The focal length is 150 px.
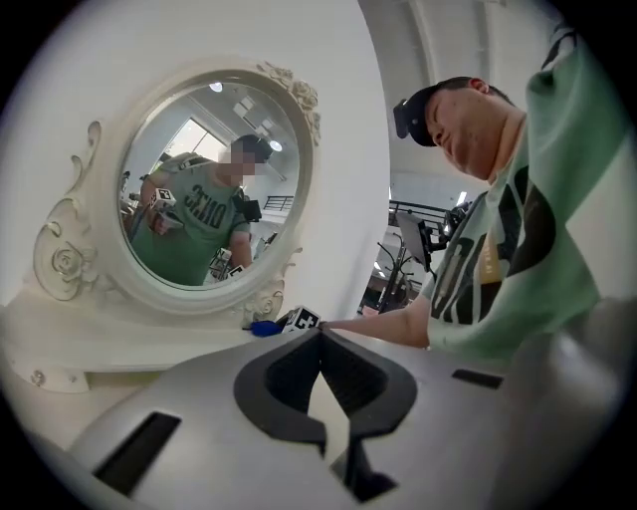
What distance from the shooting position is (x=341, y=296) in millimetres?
1080

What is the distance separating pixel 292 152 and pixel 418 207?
4.622m

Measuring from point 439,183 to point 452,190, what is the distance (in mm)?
513

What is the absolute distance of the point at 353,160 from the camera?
69.3cm

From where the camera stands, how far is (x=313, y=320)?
0.369 metres

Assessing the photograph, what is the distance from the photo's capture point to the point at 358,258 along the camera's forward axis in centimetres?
116.0

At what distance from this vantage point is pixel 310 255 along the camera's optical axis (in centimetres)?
59.8

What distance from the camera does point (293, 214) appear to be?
49.8 centimetres

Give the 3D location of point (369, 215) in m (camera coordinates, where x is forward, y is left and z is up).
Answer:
(1.122, -0.399, 0.302)

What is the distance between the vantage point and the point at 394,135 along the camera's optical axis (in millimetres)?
3784

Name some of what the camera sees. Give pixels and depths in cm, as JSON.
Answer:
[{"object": "cloth", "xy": [264, 328], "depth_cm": 43.6}]

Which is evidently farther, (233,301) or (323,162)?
(323,162)

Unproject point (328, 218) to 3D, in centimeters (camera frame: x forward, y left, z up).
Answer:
(64.1, -4.4, 15.5)

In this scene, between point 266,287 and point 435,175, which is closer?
point 266,287

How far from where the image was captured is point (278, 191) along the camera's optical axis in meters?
0.454

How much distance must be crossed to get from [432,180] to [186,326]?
6.144m

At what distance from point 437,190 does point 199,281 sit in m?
6.154

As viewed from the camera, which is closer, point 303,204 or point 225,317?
point 225,317
